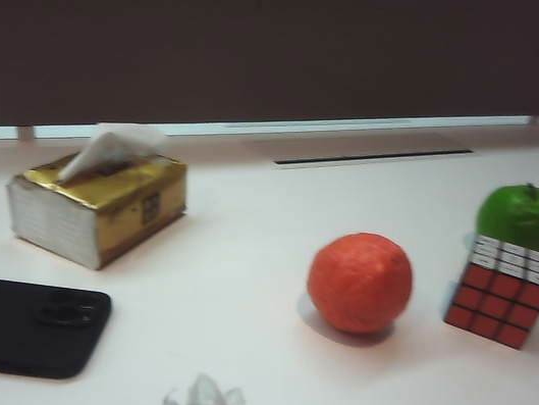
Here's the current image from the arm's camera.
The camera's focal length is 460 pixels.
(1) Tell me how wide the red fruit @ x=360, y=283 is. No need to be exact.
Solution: 7 cm
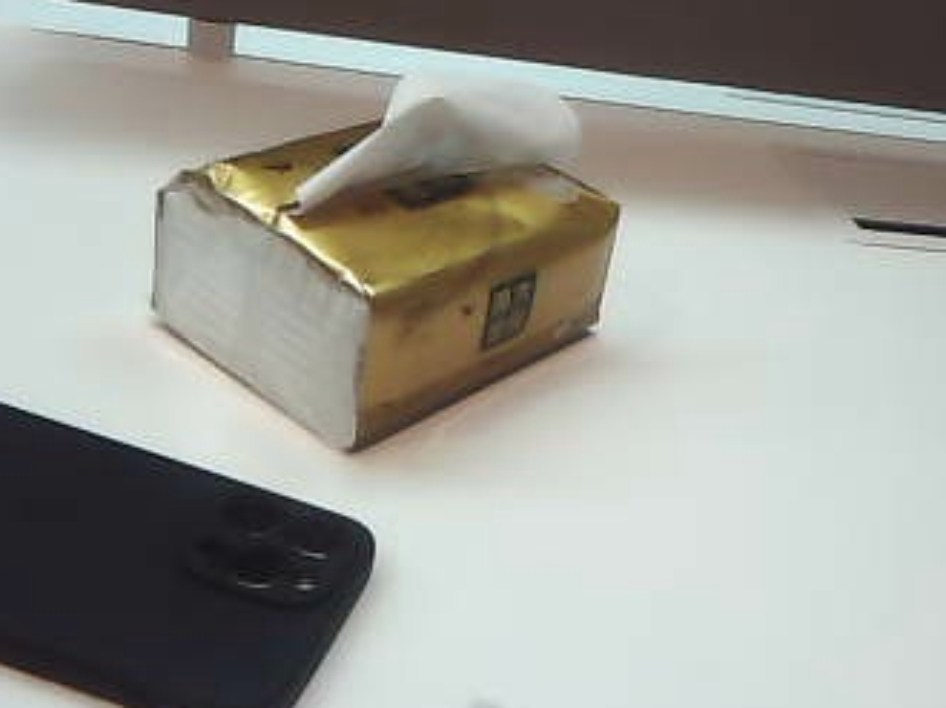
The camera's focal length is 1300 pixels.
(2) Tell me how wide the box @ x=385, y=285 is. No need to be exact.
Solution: 9 cm
